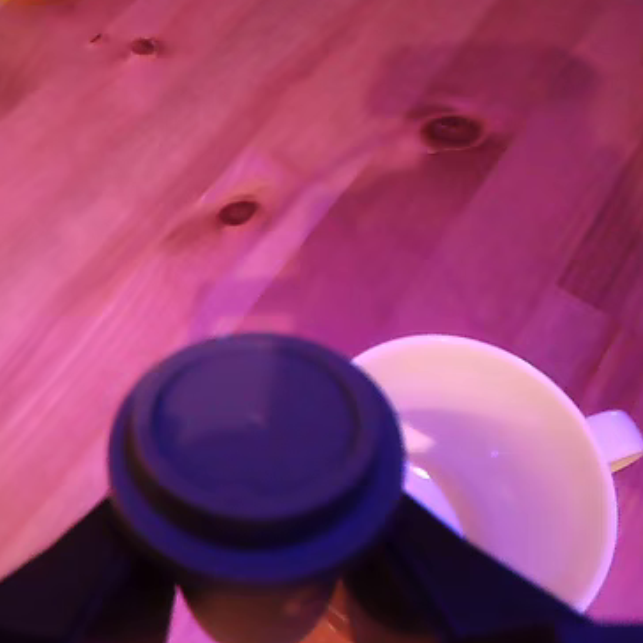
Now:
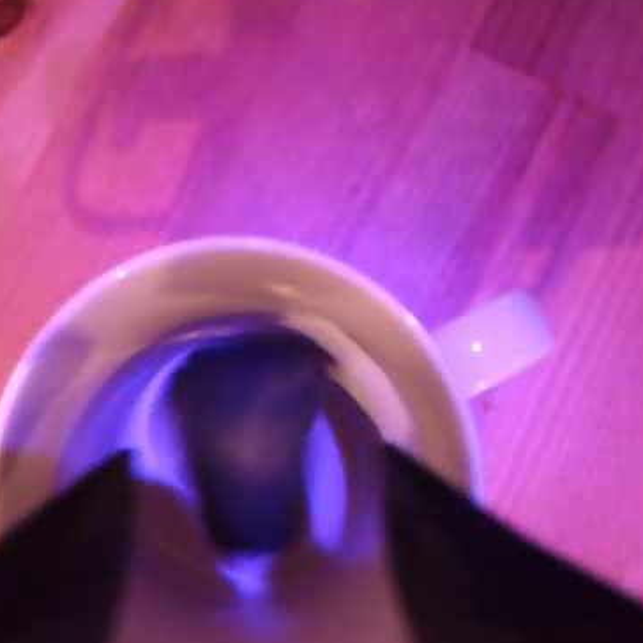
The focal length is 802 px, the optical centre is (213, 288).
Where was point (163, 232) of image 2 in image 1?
hidden
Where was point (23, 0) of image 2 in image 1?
[255, 205]
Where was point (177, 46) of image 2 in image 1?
[356, 250]
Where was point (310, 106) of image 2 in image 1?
[446, 303]
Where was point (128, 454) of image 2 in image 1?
on the gripper
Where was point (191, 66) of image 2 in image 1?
[365, 264]
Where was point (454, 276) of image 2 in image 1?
hidden
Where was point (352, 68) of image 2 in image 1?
[476, 283]
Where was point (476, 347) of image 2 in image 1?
[597, 435]
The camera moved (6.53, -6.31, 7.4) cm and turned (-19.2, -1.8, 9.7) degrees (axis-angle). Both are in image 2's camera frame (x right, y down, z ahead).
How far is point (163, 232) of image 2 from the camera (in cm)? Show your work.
Same point in image 1: hidden, so can't triangulate
Estimated depth ≈ 21.4 cm
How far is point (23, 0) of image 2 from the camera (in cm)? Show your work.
Same point in image 1: (255, 205)
Lens distortion: small
Corrected for the turn = (255, 205) rotated by (19.2, 1.8, -9.7) degrees = (245, -96)
Shift in x = 245 - 23 = 222 px
Pixels from centre = 245 - 213 = 32 px
Depth = (focal length * move right - pixels from centre * move ahead) / shift = (802 * 6.53 - 32 * 7.4) / 222 = (5237.06 - 236.8) / 222 = 5000.26 / 222 = 22.5 cm
